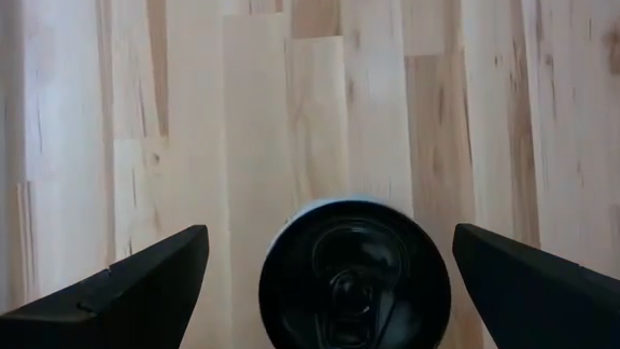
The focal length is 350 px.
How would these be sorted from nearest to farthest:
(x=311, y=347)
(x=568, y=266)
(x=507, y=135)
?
1. (x=568, y=266)
2. (x=311, y=347)
3. (x=507, y=135)

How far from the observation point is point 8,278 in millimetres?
258

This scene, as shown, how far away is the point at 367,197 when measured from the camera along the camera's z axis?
255 millimetres

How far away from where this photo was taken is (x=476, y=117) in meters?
0.255

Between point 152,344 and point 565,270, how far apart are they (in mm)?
89

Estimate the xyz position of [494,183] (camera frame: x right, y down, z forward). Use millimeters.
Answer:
(132, 7, 252)

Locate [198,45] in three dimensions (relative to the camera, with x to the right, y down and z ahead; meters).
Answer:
(-0.085, -0.098, 0.264)

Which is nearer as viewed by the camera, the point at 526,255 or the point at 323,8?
the point at 526,255

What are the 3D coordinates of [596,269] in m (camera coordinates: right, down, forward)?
(0.202, 0.067, 0.247)

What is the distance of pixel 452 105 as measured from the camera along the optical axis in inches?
10.08

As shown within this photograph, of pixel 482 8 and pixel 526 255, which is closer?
pixel 526 255

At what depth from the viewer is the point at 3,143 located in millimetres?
264

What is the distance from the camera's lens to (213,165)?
25.9 centimetres

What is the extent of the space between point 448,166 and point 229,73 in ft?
0.575

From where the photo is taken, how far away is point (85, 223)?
0.259m

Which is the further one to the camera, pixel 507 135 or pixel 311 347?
pixel 507 135

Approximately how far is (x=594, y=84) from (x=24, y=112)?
0.428m

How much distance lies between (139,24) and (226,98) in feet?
0.298

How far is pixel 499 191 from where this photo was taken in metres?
0.252

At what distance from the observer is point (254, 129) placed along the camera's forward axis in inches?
10.22

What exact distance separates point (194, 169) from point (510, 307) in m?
0.225

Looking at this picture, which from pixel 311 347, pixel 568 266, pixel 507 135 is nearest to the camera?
pixel 568 266

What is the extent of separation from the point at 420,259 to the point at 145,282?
71 millimetres
